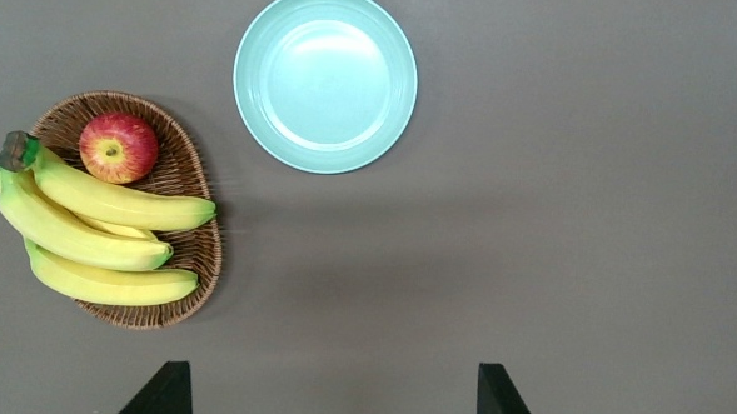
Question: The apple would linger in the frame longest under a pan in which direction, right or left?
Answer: left

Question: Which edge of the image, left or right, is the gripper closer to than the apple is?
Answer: right

